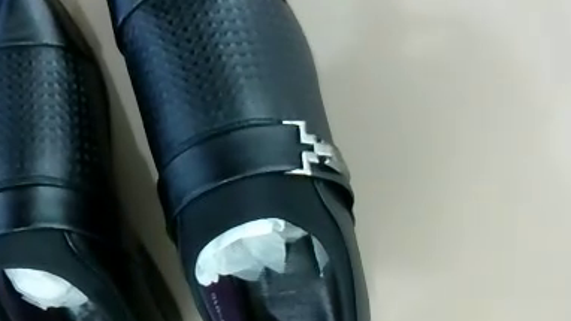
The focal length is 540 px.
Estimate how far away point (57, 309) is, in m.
0.291
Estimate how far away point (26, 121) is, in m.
0.248
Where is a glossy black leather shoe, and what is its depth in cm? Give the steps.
Location: (211, 41)
Edges: (159, 169), (327, 122)
Apparent size = √((327 - 159)² + (169 - 122)²) = 174 px
True size ≈ 7.7 cm
Depth = focal length · true size / apparent size = 540 · 7.7 / 174 = 23.9 cm
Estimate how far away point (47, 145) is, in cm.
24.6
